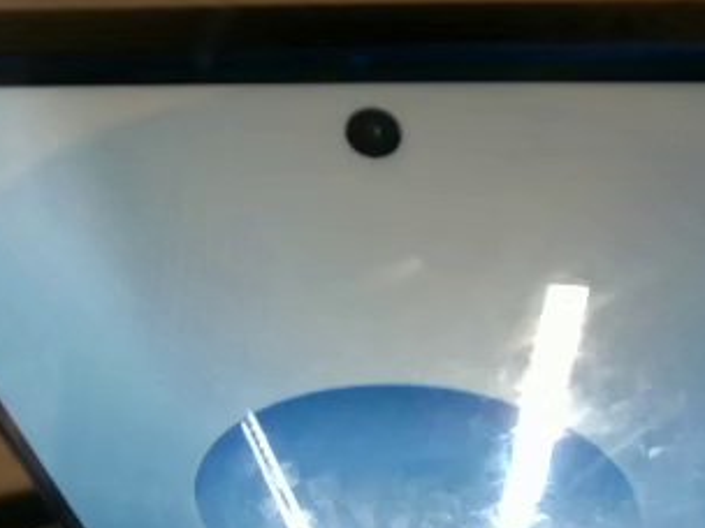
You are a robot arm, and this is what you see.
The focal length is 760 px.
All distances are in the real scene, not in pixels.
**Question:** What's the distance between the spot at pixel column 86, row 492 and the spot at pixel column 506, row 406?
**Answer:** 4.4 cm

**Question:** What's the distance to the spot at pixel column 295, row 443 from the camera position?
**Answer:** 7.0 cm

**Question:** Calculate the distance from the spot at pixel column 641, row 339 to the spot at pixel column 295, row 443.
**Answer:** 3.2 cm

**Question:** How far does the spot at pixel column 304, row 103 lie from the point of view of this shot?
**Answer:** 5.2 cm

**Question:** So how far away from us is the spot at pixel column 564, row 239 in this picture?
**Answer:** 5.4 cm

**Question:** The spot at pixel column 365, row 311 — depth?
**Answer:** 6.0 cm

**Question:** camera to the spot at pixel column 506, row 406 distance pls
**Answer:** 6.3 cm

